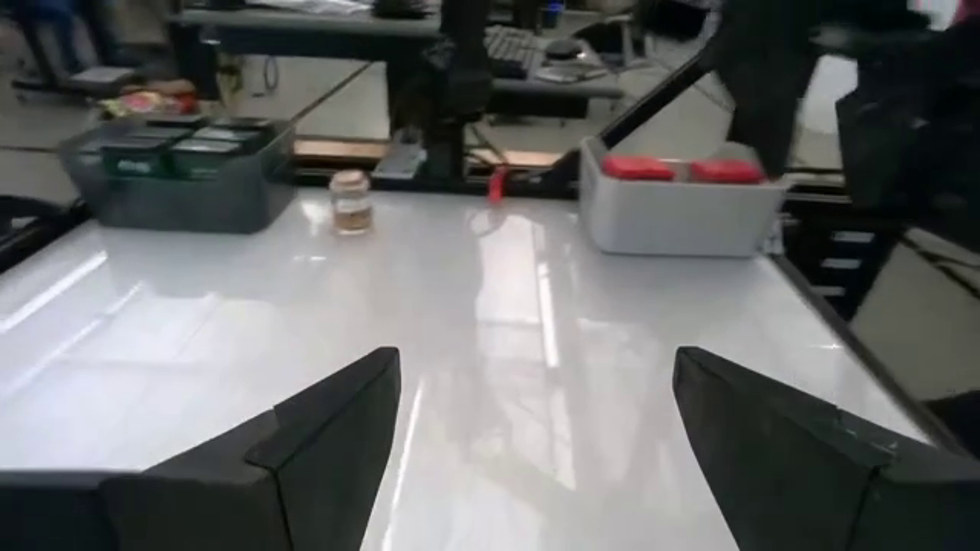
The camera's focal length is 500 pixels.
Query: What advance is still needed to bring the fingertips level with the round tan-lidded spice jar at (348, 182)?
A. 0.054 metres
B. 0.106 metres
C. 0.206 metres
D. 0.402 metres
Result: D
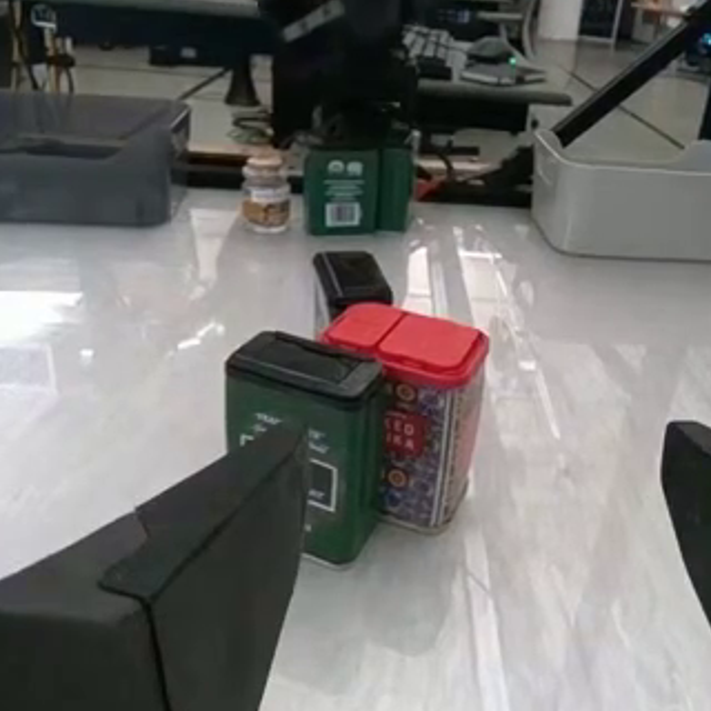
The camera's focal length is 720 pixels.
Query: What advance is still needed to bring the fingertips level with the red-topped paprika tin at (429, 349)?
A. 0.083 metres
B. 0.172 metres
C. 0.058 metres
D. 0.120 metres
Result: B
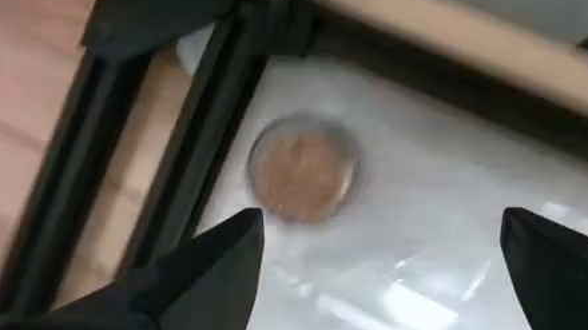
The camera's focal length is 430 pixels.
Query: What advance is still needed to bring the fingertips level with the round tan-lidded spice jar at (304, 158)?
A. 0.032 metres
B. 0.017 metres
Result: A
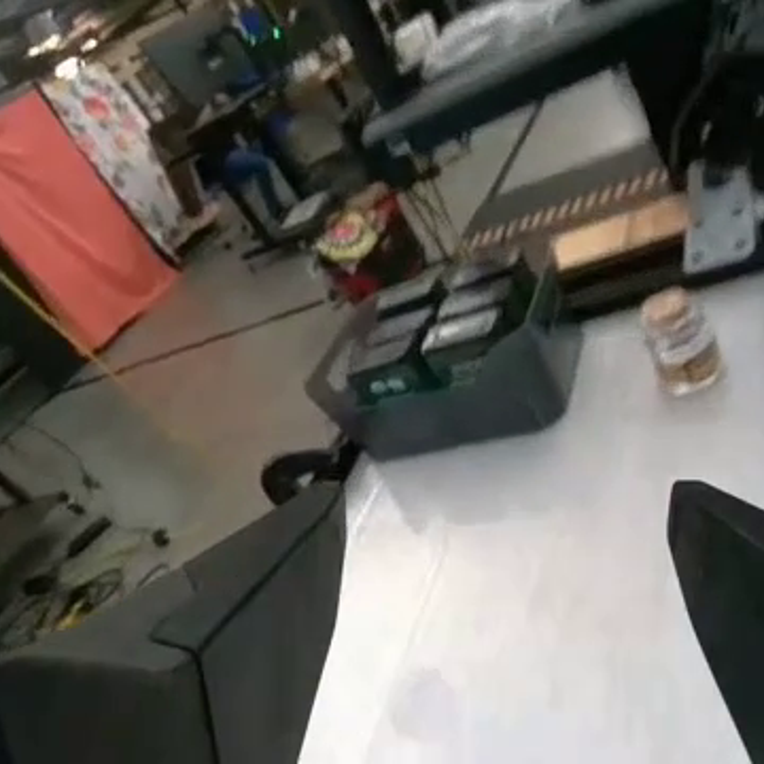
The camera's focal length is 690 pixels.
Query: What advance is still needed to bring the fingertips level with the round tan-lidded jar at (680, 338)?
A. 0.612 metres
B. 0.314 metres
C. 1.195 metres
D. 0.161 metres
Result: B
